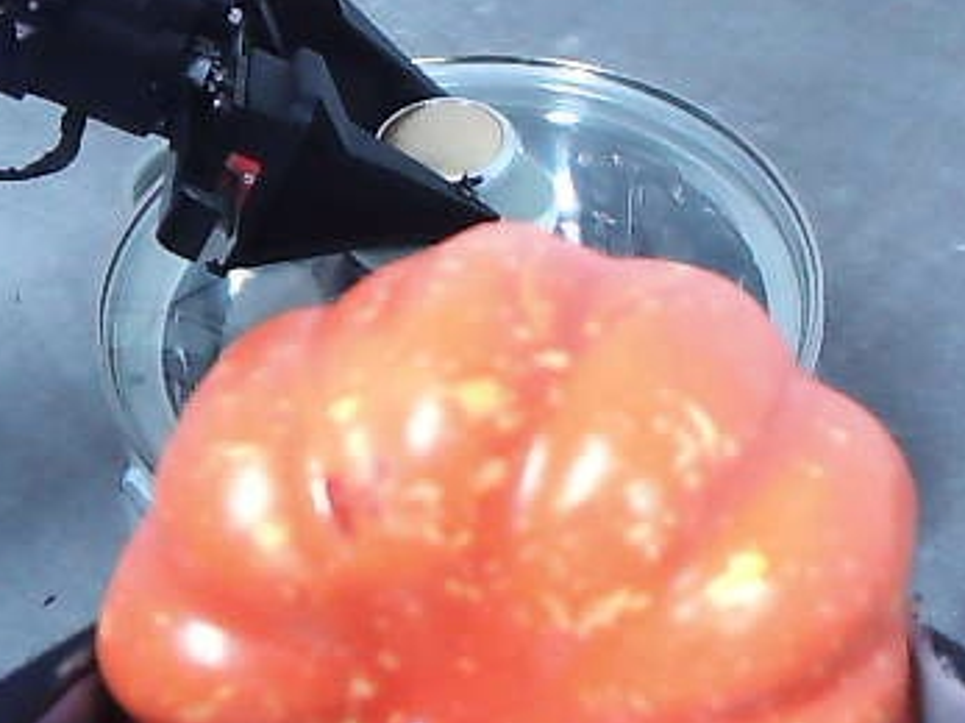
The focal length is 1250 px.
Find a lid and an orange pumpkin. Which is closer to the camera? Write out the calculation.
Lid: at (699, 204), depth ≈ 46.9 cm
Orange pumpkin: at (518, 582), depth ≈ 9.7 cm
Comparison: 9.7 < 46.9
Closer to the camera: orange pumpkin
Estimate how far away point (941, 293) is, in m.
0.592
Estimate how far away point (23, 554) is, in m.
0.523
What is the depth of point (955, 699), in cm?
10.2
